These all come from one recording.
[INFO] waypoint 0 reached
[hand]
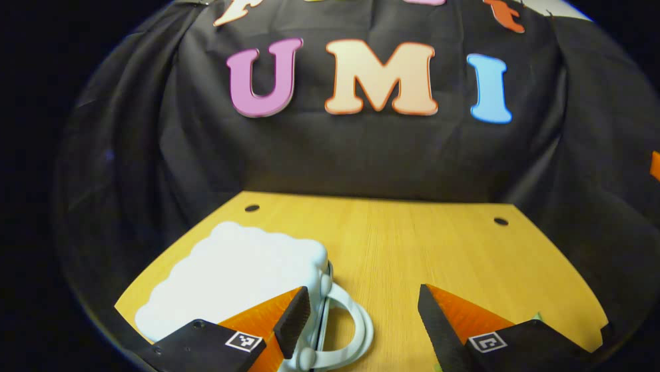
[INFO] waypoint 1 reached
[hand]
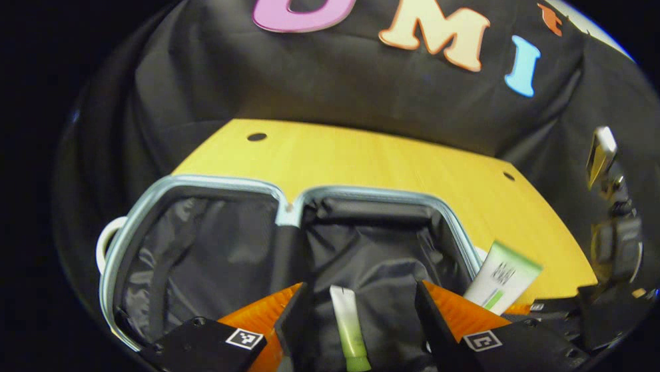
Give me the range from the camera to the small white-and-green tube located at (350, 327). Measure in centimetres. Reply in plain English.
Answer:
Relative to the camera, the small white-and-green tube located at (350, 327) sits at a depth of 17.0 centimetres.
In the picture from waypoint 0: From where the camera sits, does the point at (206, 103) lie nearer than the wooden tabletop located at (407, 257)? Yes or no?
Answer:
No.
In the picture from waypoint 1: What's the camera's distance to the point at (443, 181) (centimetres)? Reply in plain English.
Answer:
The picture puts the point at (443, 181) at a depth of 47.3 centimetres.
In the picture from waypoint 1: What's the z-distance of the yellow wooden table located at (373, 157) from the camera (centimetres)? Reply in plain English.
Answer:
The yellow wooden table located at (373, 157) lies at roughly 51.9 centimetres from the camera.
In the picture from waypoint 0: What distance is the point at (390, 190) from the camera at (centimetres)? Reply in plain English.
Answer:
The point at (390, 190) sits 72.3 centimetres from the camera.
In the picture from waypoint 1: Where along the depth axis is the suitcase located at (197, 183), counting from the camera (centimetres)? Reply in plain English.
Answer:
Along the camera's viewing axis, the suitcase located at (197, 183) is 27.0 centimetres out.
